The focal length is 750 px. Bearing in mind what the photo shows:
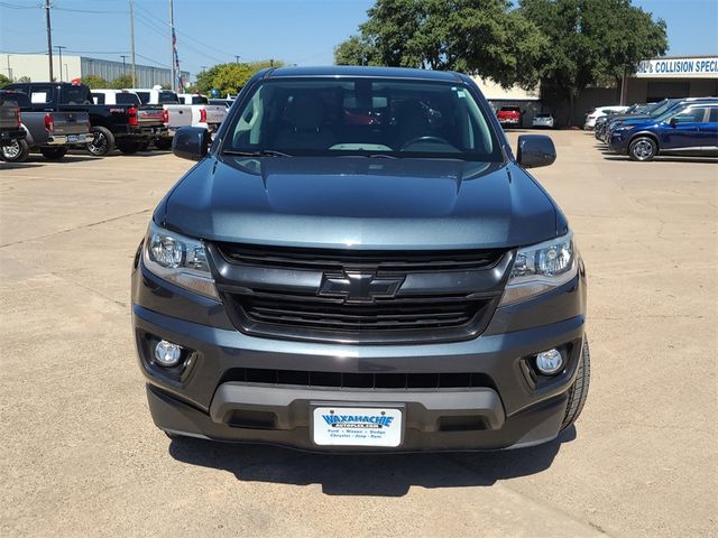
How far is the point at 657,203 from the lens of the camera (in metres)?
13.2

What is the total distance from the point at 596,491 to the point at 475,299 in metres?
1.16

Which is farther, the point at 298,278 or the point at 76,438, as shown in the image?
the point at 76,438

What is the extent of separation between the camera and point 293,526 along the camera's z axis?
299cm

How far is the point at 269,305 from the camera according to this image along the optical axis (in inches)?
112

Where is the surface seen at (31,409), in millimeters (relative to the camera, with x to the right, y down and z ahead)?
(-1744, 751, 4023)

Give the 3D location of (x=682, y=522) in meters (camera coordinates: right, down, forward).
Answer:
(1.32, 1.03, 3.07)

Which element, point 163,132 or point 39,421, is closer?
point 39,421

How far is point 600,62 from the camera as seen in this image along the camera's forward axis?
52594 millimetres

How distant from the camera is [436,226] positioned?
112 inches

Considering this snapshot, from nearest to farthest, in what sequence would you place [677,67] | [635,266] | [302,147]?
[302,147] → [635,266] → [677,67]

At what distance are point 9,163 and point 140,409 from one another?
56.5ft

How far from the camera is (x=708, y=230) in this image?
1038 cm

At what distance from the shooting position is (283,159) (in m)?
3.79

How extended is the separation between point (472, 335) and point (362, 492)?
94 cm

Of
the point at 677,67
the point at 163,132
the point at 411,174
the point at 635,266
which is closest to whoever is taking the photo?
the point at 411,174

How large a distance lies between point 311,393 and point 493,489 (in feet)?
3.50

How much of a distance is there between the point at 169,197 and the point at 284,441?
115 cm

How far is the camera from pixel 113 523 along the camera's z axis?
299cm

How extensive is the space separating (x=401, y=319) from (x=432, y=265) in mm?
237

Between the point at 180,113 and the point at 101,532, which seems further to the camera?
the point at 180,113

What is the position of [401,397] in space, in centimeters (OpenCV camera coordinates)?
(15, 47, 276)

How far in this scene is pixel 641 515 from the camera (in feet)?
10.3
